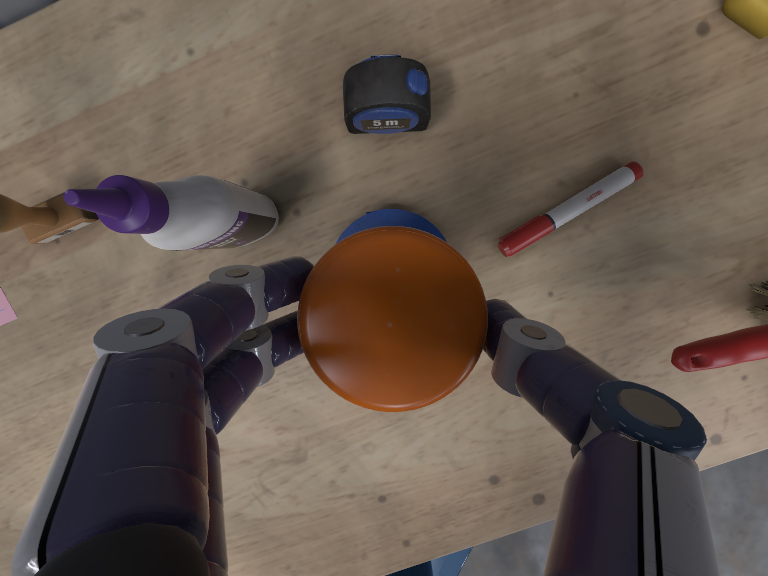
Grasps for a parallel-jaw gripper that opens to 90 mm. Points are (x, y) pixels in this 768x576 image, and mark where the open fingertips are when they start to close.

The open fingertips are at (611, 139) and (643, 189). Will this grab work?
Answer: No

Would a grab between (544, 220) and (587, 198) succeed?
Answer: No

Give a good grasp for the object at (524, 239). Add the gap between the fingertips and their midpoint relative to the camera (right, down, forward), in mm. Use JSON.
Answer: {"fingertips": [[553, 193], [573, 228]], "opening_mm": 38, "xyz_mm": [166, -71, 303]}

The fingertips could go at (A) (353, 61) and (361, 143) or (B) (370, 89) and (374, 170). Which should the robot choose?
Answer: A

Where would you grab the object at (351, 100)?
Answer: [[332, 95], [442, 106]]

